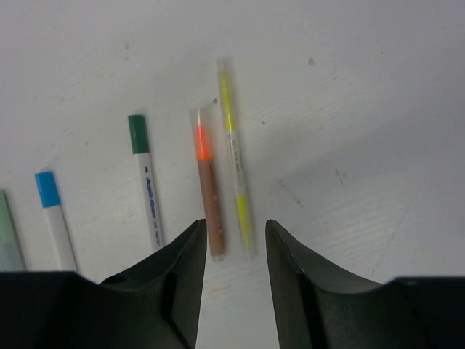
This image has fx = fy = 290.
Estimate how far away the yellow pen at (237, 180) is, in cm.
22.4
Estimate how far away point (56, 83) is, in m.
0.234
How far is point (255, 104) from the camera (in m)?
0.213
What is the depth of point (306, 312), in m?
0.063
